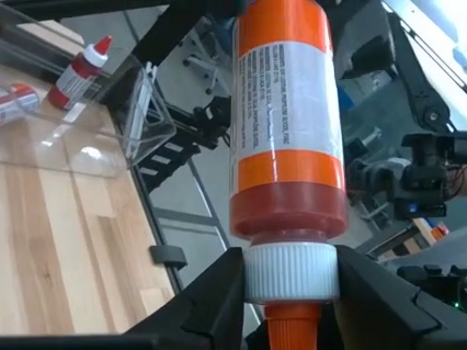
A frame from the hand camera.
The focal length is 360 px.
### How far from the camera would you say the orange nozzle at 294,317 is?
91 mm

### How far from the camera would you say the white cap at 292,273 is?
89 mm

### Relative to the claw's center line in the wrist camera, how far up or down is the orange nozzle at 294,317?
4 mm down

